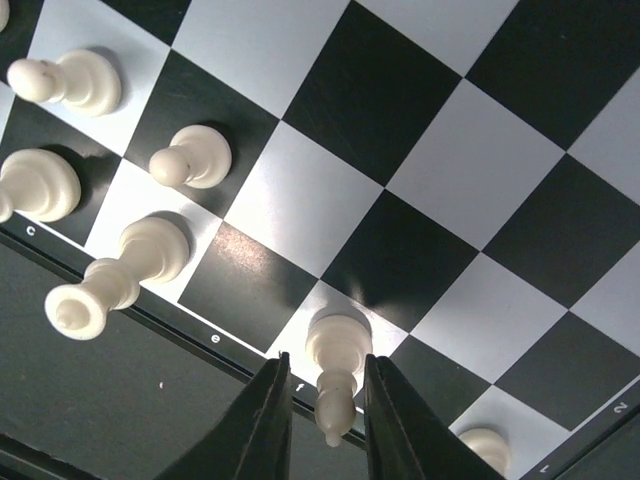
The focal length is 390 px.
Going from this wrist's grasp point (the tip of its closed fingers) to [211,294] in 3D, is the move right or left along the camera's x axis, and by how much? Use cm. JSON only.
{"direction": "left", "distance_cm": 3.4}

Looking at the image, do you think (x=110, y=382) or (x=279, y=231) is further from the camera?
(x=110, y=382)

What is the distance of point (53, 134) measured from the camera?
0.105 metres

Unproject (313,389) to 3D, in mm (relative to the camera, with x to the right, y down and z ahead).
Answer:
(-1, 48, 126)

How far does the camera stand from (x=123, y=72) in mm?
97

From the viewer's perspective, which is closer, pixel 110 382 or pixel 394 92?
pixel 394 92

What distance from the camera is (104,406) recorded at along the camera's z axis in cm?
15.7

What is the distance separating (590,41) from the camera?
0.283 feet

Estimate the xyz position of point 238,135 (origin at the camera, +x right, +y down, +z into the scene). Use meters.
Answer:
(-0.020, -0.027, 0.100)

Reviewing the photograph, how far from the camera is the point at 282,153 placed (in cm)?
10.1

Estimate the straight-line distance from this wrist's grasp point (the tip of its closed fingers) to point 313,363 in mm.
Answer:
16

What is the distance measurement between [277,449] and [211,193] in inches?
2.55

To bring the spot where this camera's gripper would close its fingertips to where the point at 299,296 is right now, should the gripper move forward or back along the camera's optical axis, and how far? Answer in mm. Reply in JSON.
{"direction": "forward", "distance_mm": 19}

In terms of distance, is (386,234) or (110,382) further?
(110,382)

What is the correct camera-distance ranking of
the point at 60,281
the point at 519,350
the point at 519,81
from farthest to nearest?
the point at 60,281 > the point at 519,350 > the point at 519,81

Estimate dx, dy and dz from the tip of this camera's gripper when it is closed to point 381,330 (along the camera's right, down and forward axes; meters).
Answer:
(0.017, -0.007, 0.020)

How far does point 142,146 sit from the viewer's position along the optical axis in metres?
0.103

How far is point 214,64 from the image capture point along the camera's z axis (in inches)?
3.74

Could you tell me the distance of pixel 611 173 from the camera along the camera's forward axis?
0.095m

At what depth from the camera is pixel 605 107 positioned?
0.091 m

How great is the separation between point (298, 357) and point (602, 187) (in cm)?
9.5

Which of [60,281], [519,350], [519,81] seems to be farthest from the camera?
[60,281]

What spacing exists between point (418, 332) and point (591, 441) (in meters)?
0.069

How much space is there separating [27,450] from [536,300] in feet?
0.695

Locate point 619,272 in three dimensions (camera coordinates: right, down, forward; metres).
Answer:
(0.081, 0.008, 0.104)

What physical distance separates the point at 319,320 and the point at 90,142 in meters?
0.080
